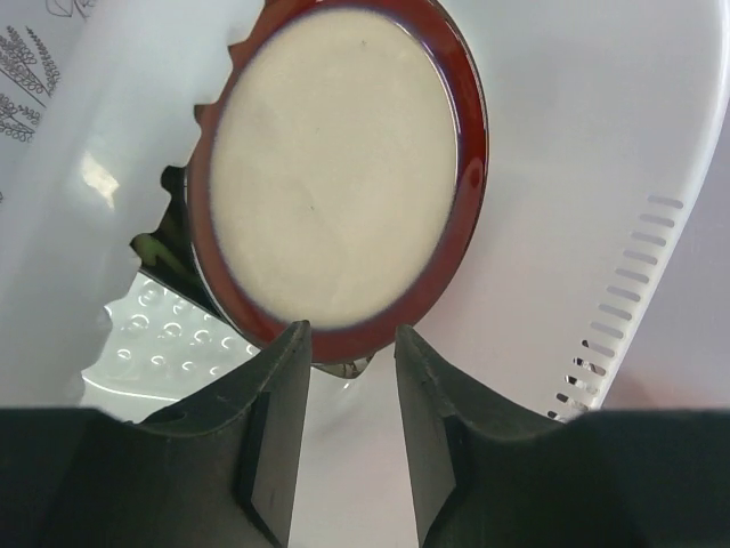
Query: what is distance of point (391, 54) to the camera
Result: Approx. 200 millimetres
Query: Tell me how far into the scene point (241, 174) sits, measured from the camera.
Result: Approx. 181 millimetres
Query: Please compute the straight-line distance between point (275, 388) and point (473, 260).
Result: Approx. 246 millimetres
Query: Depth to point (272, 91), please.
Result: Approx. 177 millimetres
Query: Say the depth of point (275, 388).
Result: Approx. 90 millimetres
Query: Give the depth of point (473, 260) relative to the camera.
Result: Approx. 313 millimetres
